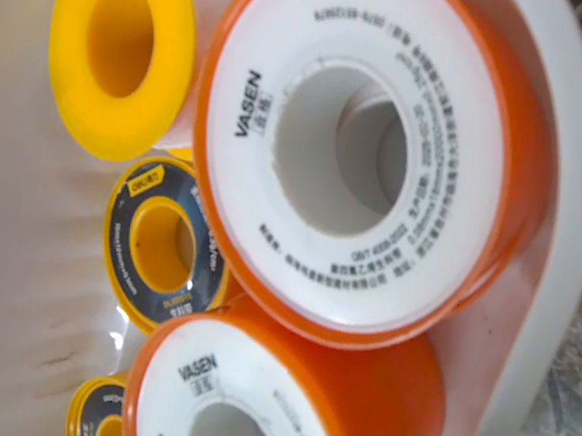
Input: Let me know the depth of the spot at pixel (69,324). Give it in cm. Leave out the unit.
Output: 22.7
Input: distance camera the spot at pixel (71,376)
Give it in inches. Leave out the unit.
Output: 9.2
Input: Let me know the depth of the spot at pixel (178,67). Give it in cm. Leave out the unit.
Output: 13.3
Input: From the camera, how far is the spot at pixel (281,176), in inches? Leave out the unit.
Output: 4.4
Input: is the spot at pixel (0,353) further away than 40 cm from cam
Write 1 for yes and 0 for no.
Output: 0
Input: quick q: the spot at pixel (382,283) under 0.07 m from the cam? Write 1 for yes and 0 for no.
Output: 0
